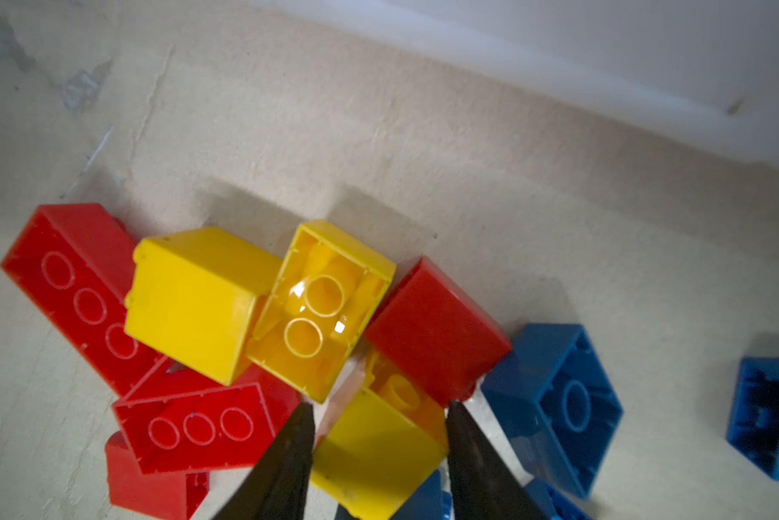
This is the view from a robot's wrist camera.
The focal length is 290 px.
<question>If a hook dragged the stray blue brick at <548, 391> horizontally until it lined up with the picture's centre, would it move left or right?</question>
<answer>Left.</answer>
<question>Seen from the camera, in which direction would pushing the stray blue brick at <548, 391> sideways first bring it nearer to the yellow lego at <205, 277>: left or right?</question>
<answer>Left.</answer>
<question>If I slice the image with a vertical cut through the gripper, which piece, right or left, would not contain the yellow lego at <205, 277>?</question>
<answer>Right.</answer>
